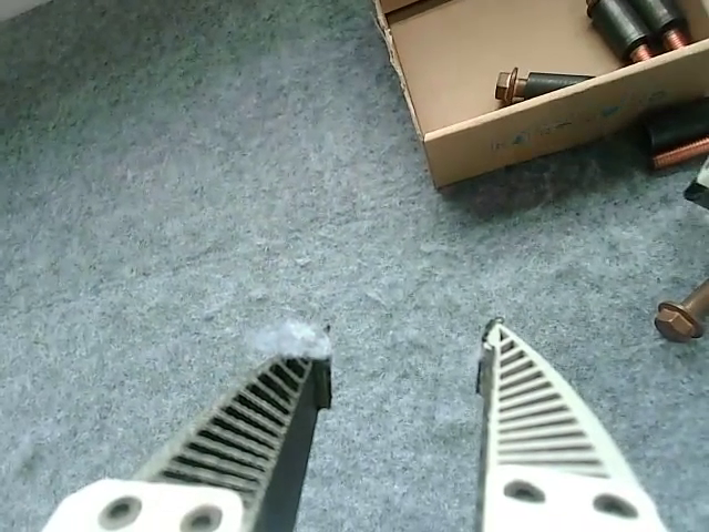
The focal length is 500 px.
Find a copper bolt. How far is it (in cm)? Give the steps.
Pixel: (678, 320)
Endpoints: (681, 301), (699, 337)
Span in pixels = √((699 - 681)² + (337 - 301)²) = 40 px
Real span ≈ 1.7 cm
Distance from the camera = focal length · real span / span in pixels = 500 · 1.7 / 40 = 21.2 cm
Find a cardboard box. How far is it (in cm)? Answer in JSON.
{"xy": [451, 47], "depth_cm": 31.0}
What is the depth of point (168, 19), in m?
0.40
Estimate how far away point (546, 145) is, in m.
0.26
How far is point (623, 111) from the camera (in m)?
0.25
